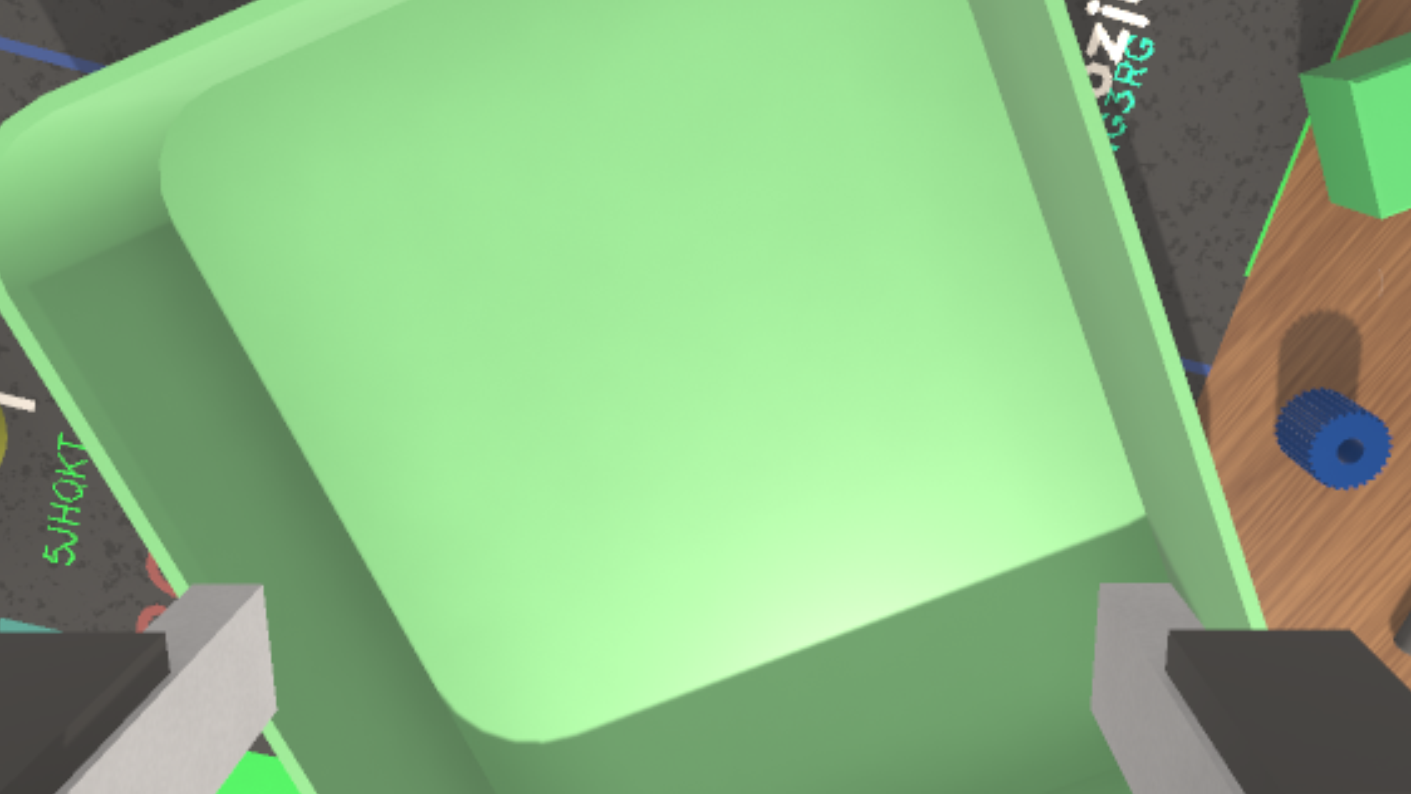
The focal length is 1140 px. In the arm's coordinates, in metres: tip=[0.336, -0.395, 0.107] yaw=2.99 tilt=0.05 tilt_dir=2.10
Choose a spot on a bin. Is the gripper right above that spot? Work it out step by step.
Bin: pixel (646, 337)
Spot straight below the gripper: (704, 298)
Error right in the image: about -0.016 m
Error up in the image: about -0.010 m
Image right, in the arm's axes = (cos(yaw), sin(yaw)) = (cos(2.99), sin(2.99)) = (-0.989, 0.151)
Image up, in the arm's axes = (-sin(yaw), cos(yaw)) = (-0.151, -0.989)
Move = error right * image right + error up * image up = -0.016 * (-0.989, 0.151) + (-0.010) * (-0.151, -0.989) = (0.017, 0.007) m
Target = tip + move = (0.336, -0.395) + (0.017, 0.007) = (0.353, -0.388) m
Length of the move = sqrt(0.017^2 + 0.007^2) = 0.018 m
Lined up (within 0.02 m)? 0.018 < 0.02, so yes
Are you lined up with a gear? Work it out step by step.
Gear: pixel (1334, 438)
Spot straight below the gripper: (704, 298)
Error right in the image: about 0.165 m
Error up in the image: about -0.036 m
Image right, in the arm's axes = (cos(yaw), sin(yaw)) = (cos(2.99), sin(2.99)) = (-0.989, 0.151)
Image up, in the arm's axes = (-sin(yaw), cos(yaw)) = (-0.151, -0.989)
Move = error right * image right + error up * image up = 0.165 * (-0.989, 0.151) + (-0.036) * (-0.151, -0.989) = (-0.158, 0.061) m
Target = tip + move = (0.336, -0.395) + (-0.158, 0.061) = (0.178, -0.334) m
Length of the move = sqrt((-0.158)^2 + 0.061^2) = 0.169 m
Lined up (within 0.02 m)? 0.169 >= 0.02, so no
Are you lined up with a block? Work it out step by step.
Block: pixel (1402, 124)
Spot straight below the gripper: (704, 298)
Error right in the image: about 0.167 m
Error up in the image: about 0.046 m
Image right, in the arm's axes = (cos(yaw), sin(yaw)) = (cos(2.99), sin(2.99)) = (-0.989, 0.151)
Image up, in the arm's axes = (-sin(yaw), cos(yaw)) = (-0.151, -0.989)
Move = error right * image right + error up * image up = 0.167 * (-0.989, 0.151) + 0.046 * (-0.151, -0.989) = (-0.172, -0.020) m
Target = tip + move = (0.336, -0.395) + (-0.172, -0.020) = (0.164, -0.415) m
Length of the move = sqrt((-0.172)^2 + (-0.020)^2) = 0.173 m
Lined up (within 0.02 m)? 0.173 >= 0.02, so no
